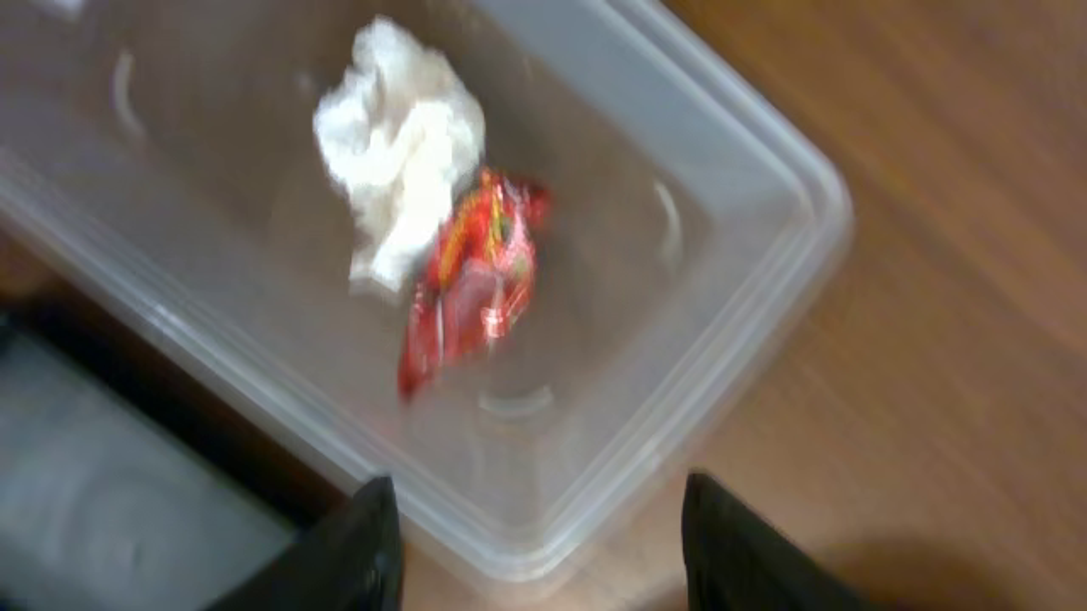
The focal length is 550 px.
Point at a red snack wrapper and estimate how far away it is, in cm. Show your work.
Pixel: (473, 289)
Endpoints: (441, 367), (522, 180)
Size in the image = √((522 - 441)² + (367 - 180)²) = 204 px
Actual size ≈ 9.1 cm
Depth = focal length × actual size / size in the image = 550 × 9.1 / 204 = 24.5 cm
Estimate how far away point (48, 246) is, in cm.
27.0
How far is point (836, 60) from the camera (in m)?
0.27
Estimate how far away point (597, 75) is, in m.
0.27
